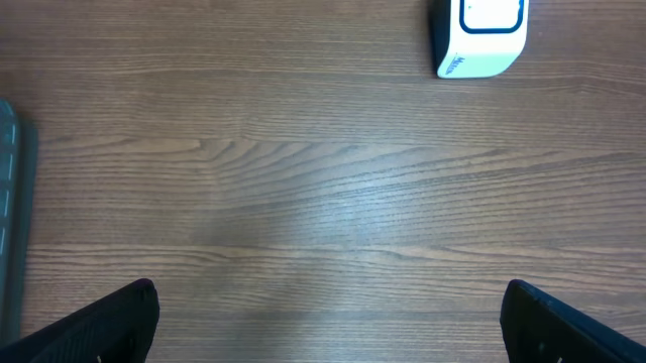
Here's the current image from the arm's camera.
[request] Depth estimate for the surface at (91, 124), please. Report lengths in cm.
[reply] approximately 37.9cm
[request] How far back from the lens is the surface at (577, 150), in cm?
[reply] approximately 41.3cm
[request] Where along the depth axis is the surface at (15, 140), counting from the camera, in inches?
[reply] approximately 13.6in
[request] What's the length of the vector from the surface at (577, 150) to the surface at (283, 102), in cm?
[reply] approximately 37.7cm
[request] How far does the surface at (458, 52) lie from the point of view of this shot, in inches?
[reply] approximately 14.4in
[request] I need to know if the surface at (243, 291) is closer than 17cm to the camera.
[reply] no
